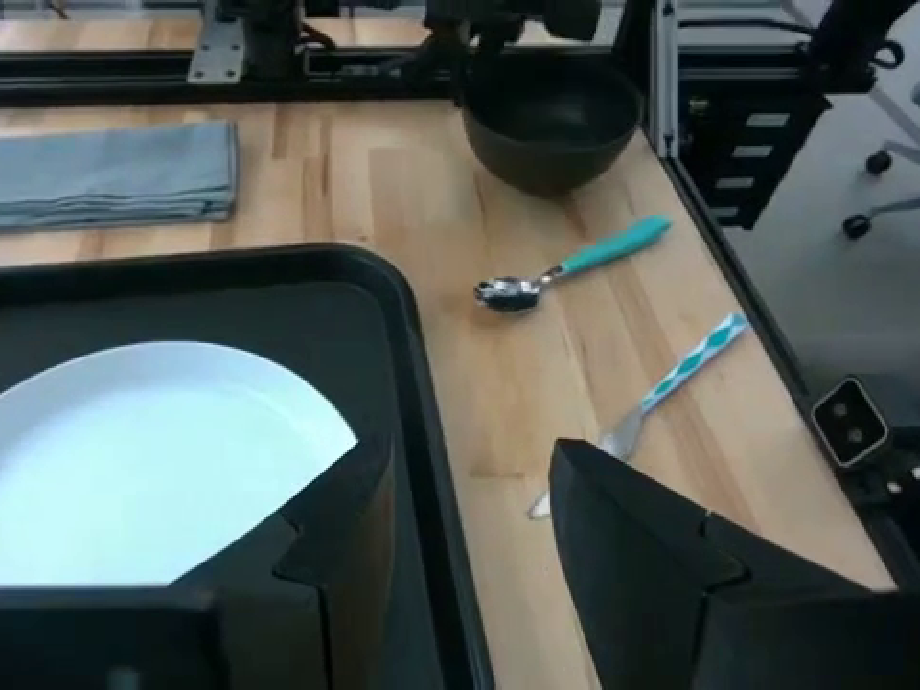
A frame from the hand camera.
1. Distance of the teal handle located at [644, 232] from the lens?
A) 28.0 centimeters
B) 49.9 centimeters
B) 49.9 centimeters
2. my fingertips and the tray located at [307, 305]: how far apart?
A) 35.6 centimeters
B) 20.6 centimeters
A) 35.6 centimeters
3. How much do the fingers need to go left or right to get in line with the teal handle located at [644, 232]?
A) left 17.2 centimeters
B) right 17.2 centimeters
B) right 17.2 centimeters
